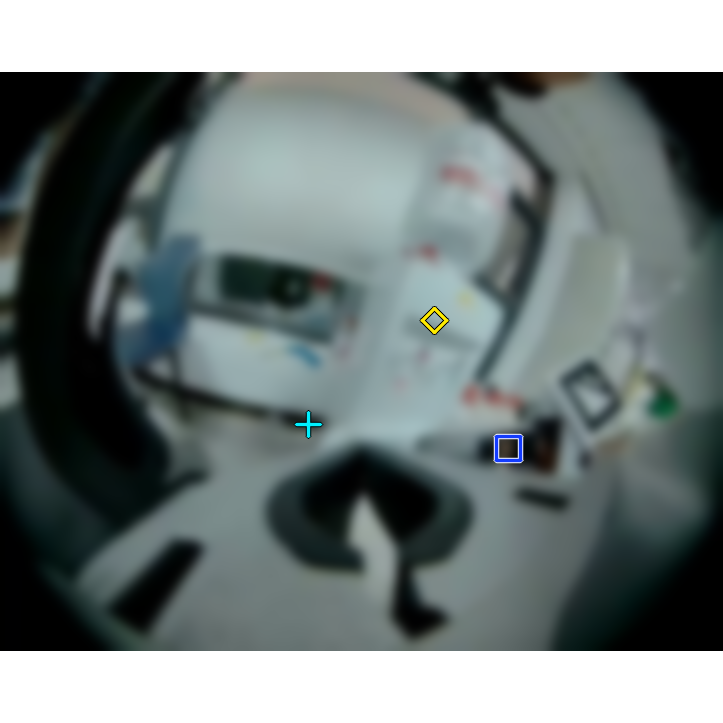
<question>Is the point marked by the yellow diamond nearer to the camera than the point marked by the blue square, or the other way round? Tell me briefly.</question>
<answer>the point marked by the blue square</answer>
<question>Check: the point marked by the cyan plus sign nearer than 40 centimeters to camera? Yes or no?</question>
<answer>No</answer>
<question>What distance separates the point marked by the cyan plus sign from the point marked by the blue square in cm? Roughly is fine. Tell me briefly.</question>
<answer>Around 93 centimeters, point to point.</answer>
